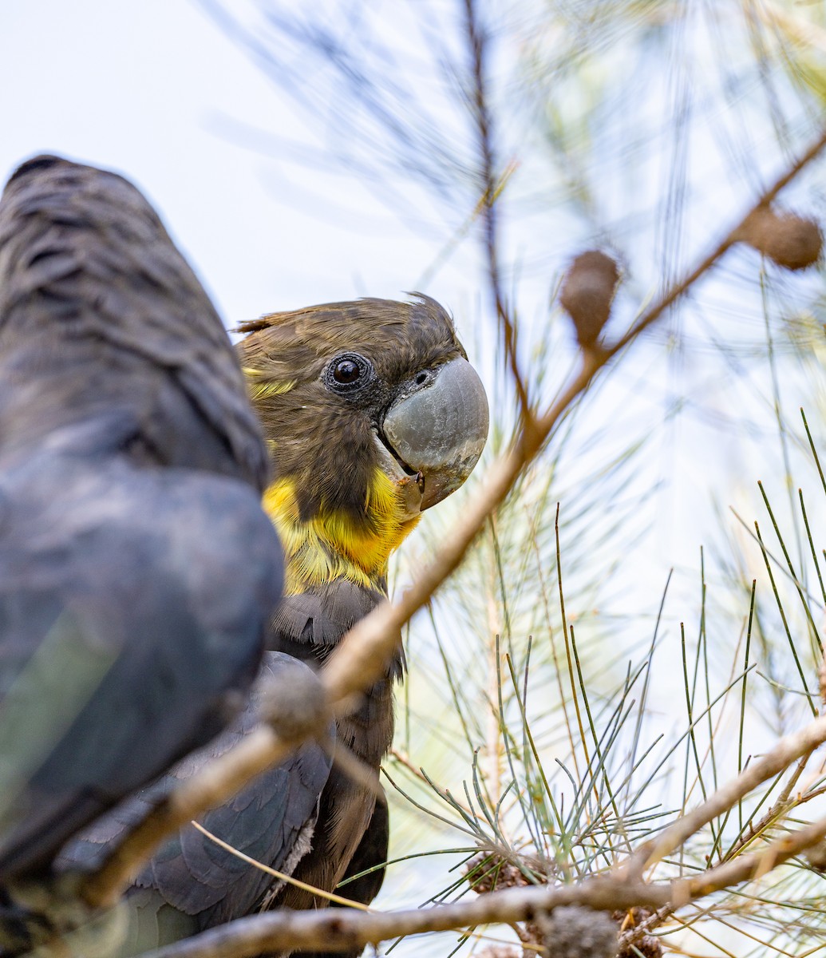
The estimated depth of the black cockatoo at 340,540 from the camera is 21.9 inches.
